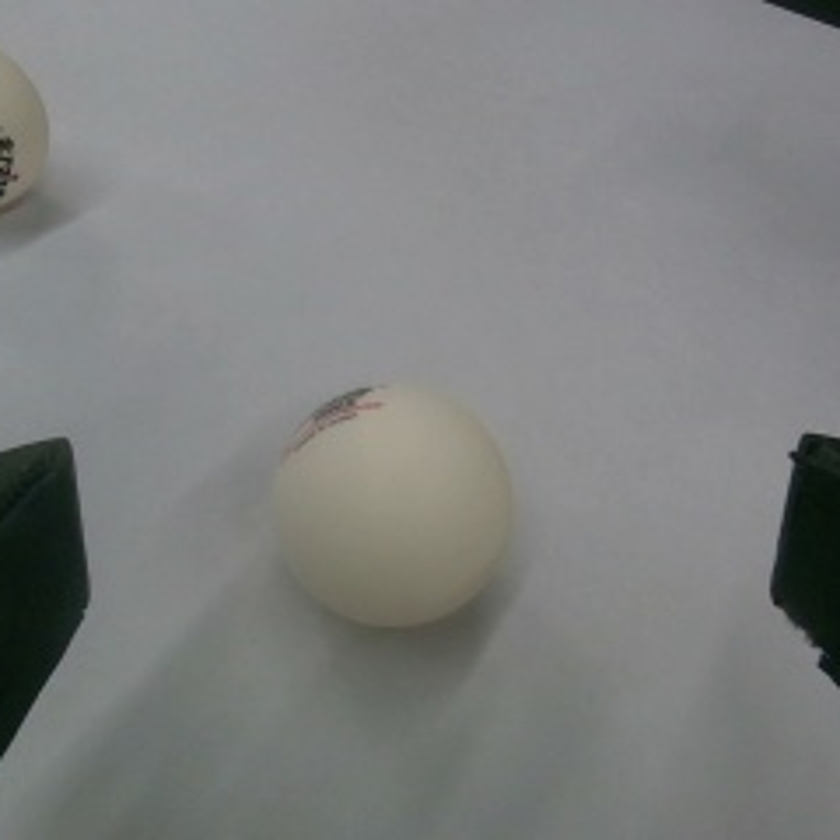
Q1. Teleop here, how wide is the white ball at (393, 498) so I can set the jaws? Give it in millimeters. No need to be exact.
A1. 37 millimetres.

